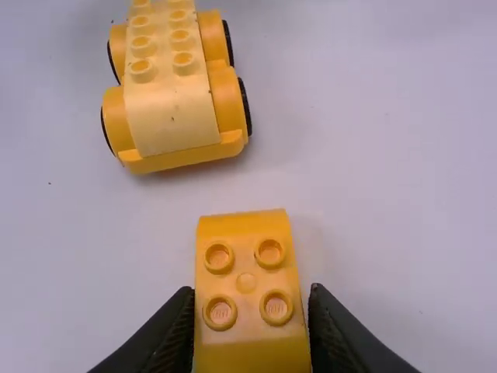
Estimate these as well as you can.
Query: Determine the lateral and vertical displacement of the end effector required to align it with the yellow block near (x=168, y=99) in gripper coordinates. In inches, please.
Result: 1.2in to the left, then 2.1in up
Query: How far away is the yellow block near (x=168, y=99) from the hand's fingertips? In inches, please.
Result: 3.0in
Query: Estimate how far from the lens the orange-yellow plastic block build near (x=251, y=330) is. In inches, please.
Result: 3.3in
